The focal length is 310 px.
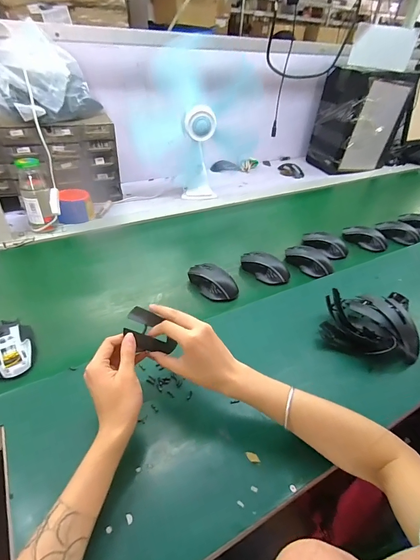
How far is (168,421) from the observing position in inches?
17.10

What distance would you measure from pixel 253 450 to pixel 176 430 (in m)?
0.106

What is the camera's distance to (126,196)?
975 millimetres

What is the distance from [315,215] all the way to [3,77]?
122.2 cm

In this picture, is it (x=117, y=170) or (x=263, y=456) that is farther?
(x=117, y=170)

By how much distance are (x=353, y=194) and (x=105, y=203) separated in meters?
1.088

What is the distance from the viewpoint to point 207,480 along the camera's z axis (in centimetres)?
37.9

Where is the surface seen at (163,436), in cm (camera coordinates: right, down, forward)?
(-6.3, 21.1, 42.1)

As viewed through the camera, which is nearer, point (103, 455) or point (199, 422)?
point (103, 455)

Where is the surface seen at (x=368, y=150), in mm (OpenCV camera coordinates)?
(679, -552, 1334)

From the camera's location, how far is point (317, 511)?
74.0 centimetres

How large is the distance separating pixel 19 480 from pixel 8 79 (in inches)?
29.53

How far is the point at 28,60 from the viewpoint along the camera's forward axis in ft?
2.278

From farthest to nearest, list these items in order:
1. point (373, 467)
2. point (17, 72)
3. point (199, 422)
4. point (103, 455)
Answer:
point (17, 72) > point (199, 422) > point (373, 467) > point (103, 455)

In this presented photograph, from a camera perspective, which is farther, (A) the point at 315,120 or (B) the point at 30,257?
(A) the point at 315,120

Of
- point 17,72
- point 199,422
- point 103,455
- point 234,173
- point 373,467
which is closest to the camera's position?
point 103,455

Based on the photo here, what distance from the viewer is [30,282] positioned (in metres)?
0.787

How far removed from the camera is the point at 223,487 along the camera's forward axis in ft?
1.230

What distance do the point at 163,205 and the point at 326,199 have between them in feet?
2.721

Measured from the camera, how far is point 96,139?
80.7cm

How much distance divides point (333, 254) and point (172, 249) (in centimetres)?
46.2

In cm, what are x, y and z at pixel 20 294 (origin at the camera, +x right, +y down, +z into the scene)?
(-46.5, 3.5, 77.4)

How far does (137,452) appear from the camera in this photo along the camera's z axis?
402 mm
